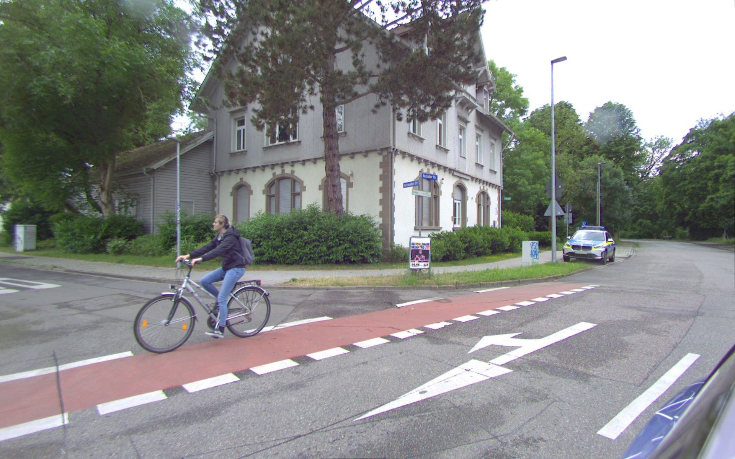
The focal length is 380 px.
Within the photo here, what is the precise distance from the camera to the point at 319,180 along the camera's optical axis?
734 inches

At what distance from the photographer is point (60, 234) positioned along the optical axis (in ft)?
65.9

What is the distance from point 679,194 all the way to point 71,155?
90857 millimetres

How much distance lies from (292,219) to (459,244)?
7438mm

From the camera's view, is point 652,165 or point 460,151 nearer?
point 460,151

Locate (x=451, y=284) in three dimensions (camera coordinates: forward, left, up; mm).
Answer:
(10484, -2438, -1562)

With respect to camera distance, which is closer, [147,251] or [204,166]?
[147,251]

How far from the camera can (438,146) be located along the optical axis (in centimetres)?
1982

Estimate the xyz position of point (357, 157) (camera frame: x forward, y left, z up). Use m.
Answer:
(17.25, 0.21, 2.96)

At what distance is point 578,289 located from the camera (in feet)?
31.6

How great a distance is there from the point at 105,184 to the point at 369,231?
15280mm

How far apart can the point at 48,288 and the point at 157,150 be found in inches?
661

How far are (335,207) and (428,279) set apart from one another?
18.4 feet

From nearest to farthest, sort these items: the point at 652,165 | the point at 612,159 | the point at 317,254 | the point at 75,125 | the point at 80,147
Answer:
the point at 317,254
the point at 75,125
the point at 80,147
the point at 612,159
the point at 652,165

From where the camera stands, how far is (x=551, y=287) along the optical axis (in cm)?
991

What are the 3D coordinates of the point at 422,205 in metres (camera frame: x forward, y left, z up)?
(18.87, -2.96, 0.92)

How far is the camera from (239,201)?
22.6 meters

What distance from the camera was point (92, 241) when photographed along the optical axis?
18867 mm

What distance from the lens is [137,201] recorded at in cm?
2219

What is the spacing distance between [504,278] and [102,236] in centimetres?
1907

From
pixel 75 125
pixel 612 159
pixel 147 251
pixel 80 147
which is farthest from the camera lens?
pixel 612 159

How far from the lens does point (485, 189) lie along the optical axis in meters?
26.6

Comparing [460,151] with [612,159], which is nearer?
[460,151]
